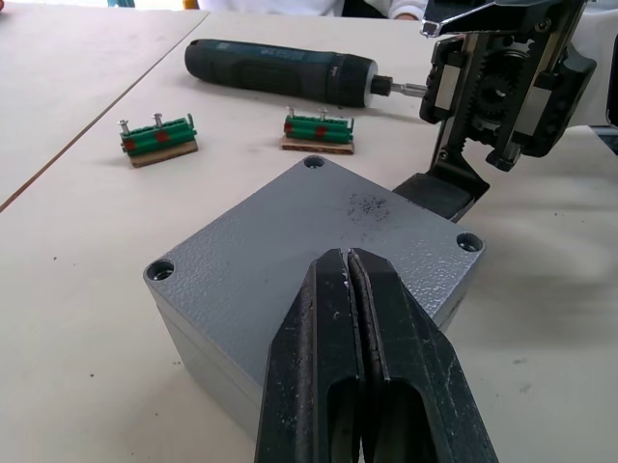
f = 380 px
what is distance of the grey lid at pixel (x=289, y=231) to the camera
Tell me briefly. Don't guess: give 'not visible' if it isn't shown.
Answer: Depth: 122 millimeters.
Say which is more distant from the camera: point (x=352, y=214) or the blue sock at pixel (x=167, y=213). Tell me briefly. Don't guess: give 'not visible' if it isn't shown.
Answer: not visible
Given point (x=393, y=337) and point (x=121, y=184), return the one farther from the camera. Tell me briefly.
Answer: Point (x=121, y=184), by depth.
